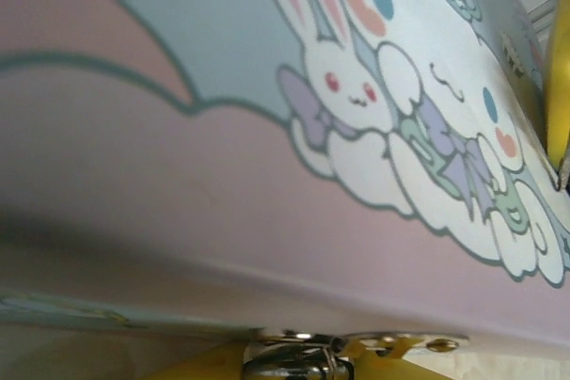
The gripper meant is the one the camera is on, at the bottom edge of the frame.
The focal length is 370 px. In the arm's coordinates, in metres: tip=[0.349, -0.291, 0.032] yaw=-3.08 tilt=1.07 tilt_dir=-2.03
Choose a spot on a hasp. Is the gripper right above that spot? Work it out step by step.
Hasp: at (403, 342)
Spot straight below the gripper: (297, 363)
Gap right in the picture ~ -0.005 m (as if seen from straight overhead; perspective puts the point's pixel right of the landing spot)
Gap up in the picture ~ 0.002 m
Picture right, in the arm's axes = (cos(yaw), sin(yaw)) = (cos(-3.08), sin(-3.08)) = (-0.998, -0.062)
Picture up, in the arm's axes = (-sin(yaw), cos(yaw)) = (0.062, -0.998)
Move = gap right * picture right + gap up * picture up = -0.005 * (-0.998, -0.062) + 0.002 * (0.062, -0.998) = (0.005, -0.002) m
Target = tip + move = (0.349, -0.291) + (0.005, -0.002) = (0.354, -0.293) m
Distance to move = sqrt(0.005**2 + (-0.002)**2) = 0.005 m
Lined up (within 0.02 m)? 0.005 < 0.02, so yes
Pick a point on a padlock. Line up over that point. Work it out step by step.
Padlock: at (285, 369)
Spot straight below the gripper: (297, 363)
Gap right in the picture ~ -0.017 m
Gap up in the picture ~ -0.002 m
Picture right, in the arm's axes = (cos(yaw), sin(yaw)) = (cos(-3.08), sin(-3.08)) = (-0.998, -0.062)
Picture up, in the arm's axes = (-sin(yaw), cos(yaw)) = (0.062, -0.998)
Move = gap right * picture right + gap up * picture up = -0.017 * (-0.998, -0.062) + (-0.002) * (0.062, -0.998) = (0.017, 0.003) m
Target = tip + move = (0.349, -0.291) + (0.017, 0.003) = (0.366, -0.288) m
Distance to move = sqrt(0.017**2 + 0.003**2) = 0.017 m
Lined up already (within 0.02 m)? 0.017 < 0.02, so yes
